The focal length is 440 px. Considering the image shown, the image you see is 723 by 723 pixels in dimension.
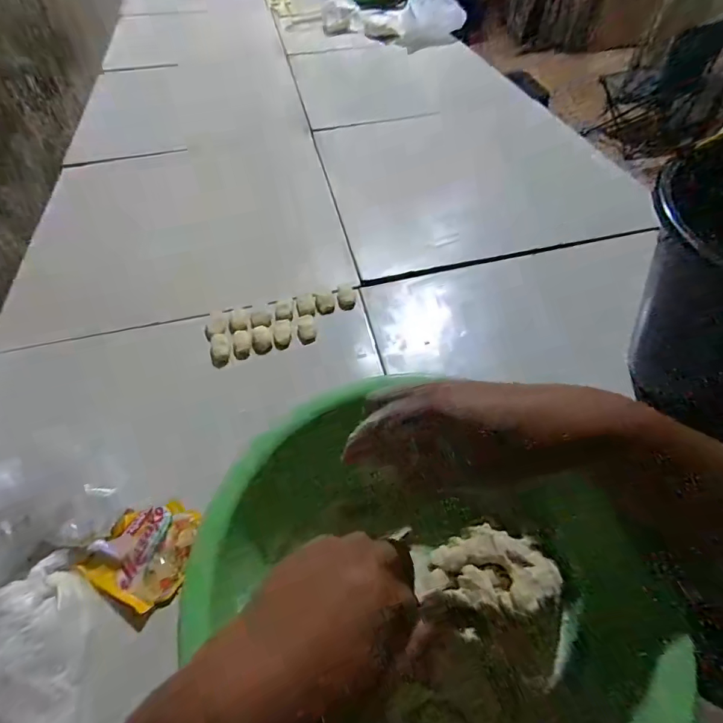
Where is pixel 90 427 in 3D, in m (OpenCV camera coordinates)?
(-0.261, 0.063, 0.419)

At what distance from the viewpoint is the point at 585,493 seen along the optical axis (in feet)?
1.117

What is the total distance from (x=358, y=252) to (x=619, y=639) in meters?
0.811

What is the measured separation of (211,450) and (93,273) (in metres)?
0.559

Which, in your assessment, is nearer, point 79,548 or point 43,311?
point 79,548

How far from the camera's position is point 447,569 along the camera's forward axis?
34.0cm

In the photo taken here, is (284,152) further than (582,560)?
Yes

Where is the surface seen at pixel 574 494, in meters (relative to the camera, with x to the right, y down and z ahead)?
(0.169, 0.105, 0.345)

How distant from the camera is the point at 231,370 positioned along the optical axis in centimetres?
52.2

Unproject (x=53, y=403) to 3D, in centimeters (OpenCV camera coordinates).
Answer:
(-28.7, 4.0, 40.7)

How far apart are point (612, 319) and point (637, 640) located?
0.473m

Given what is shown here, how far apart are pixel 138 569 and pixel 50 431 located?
15.0 cm

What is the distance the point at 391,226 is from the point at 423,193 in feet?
0.322

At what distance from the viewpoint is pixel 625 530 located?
1.049ft

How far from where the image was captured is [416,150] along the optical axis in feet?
2.726

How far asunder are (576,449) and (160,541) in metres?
0.367

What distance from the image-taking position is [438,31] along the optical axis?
129.5 cm

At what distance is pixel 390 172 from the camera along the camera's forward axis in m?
0.868

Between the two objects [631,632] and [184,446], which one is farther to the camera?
[184,446]

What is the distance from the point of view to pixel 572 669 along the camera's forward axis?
307 millimetres

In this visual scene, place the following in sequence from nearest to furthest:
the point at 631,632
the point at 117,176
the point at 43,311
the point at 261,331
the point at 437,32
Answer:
the point at 631,632, the point at 261,331, the point at 43,311, the point at 117,176, the point at 437,32

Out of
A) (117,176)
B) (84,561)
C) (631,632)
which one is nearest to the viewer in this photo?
(631,632)

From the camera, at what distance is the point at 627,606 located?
308 mm
